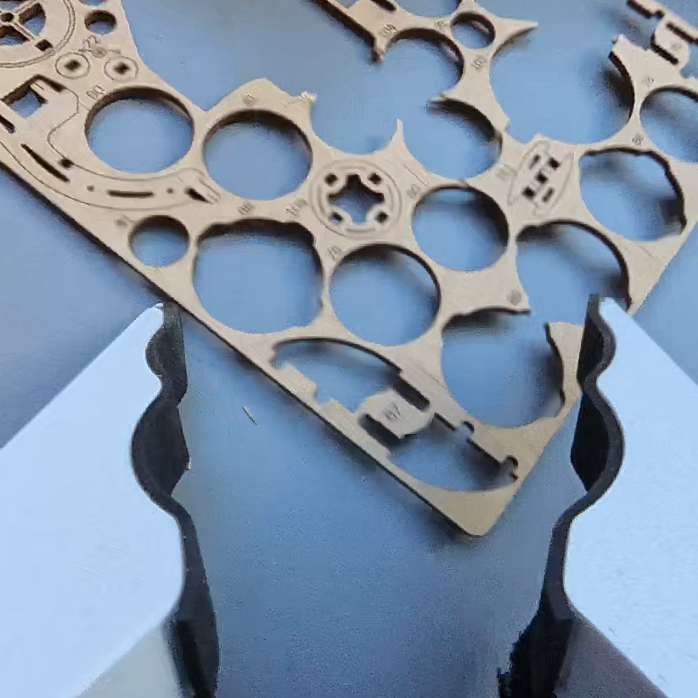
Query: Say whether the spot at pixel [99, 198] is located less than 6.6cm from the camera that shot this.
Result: no
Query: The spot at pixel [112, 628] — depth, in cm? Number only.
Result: 7.0
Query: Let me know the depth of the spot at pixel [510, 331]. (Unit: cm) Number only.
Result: 16.8
